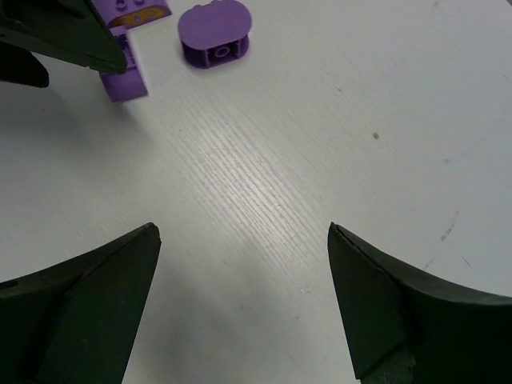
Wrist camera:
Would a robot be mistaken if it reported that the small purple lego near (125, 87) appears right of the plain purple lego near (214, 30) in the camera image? yes
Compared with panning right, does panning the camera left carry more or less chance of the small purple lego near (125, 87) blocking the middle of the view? more
